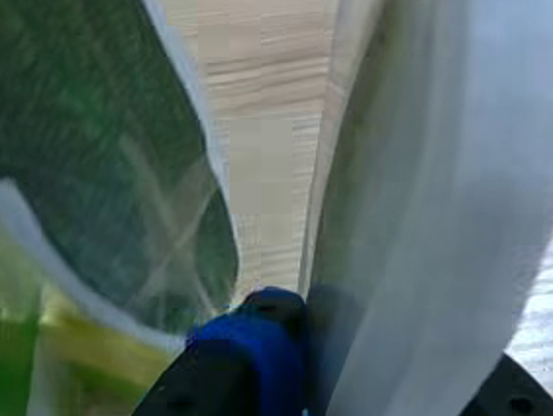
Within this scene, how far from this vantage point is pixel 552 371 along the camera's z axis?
0.191 meters

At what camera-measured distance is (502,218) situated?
2.30 inches

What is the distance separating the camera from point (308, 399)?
0.123 m

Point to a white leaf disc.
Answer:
(479, 103)

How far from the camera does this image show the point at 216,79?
0.247 m

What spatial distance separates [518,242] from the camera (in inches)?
2.34

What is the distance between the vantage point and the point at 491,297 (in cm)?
6.2

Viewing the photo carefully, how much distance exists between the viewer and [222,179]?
0.222 meters

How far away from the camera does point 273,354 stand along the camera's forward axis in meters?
0.114
